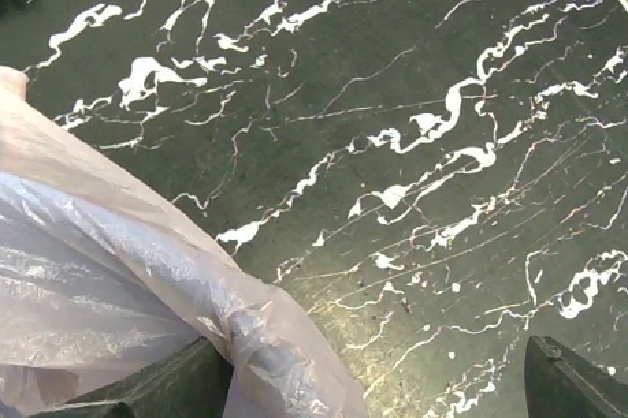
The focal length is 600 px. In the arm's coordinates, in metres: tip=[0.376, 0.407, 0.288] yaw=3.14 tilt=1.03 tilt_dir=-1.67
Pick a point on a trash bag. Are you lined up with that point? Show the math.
Trash bag: pixel (22, 277)
Spot straight below the gripper: (324, 361)
Error right in the picture ≈ -0.078 m
Error up in the picture ≈ 0.015 m
Picture right, in the arm's axes = (cos(yaw), sin(yaw)) = (cos(3.14), sin(3.14)) = (-1.000, 0.002)
Picture up, in the arm's axes = (-sin(yaw), cos(yaw)) = (-0.002, -1.000)
Move = error right × picture right + error up × picture up = -0.078 × (-1.000, 0.002) + 0.015 × (-0.002, -1.000) = (0.078, -0.015) m
New position = tip + move = (0.376, 0.407) + (0.078, -0.015) = (0.454, 0.392) m
Distance to move = √(0.078² + (-0.015)²) = 0.079 m
Lined up (within 0.02 m)? 0.079 ≥ 0.02, so no
